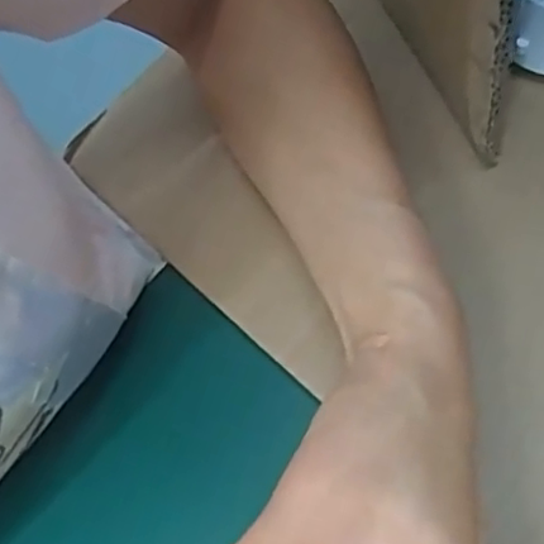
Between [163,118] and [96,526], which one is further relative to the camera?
[163,118]

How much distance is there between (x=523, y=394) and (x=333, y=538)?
10.4 cm

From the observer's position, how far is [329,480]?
184 millimetres

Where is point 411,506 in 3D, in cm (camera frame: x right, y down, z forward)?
(3.4, 5.7, 18.2)

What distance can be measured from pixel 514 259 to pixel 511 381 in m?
0.046

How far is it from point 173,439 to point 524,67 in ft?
0.655

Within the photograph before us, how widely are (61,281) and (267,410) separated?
0.087m

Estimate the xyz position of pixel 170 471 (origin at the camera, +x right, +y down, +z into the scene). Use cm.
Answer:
(-3.5, 7.0, 27.9)

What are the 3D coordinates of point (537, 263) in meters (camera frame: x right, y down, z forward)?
(0.098, -0.003, 0.269)

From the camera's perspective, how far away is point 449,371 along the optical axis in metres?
0.209

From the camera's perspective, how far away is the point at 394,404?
19.6cm

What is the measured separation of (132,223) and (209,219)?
3.8cm

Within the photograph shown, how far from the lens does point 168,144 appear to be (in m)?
0.336

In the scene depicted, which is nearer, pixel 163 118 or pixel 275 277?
pixel 275 277

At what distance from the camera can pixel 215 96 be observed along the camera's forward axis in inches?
11.44

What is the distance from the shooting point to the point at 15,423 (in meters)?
0.246

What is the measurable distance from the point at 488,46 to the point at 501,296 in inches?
3.58

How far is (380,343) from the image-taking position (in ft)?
0.700

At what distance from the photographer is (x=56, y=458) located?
29.4 centimetres

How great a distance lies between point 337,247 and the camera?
241 millimetres
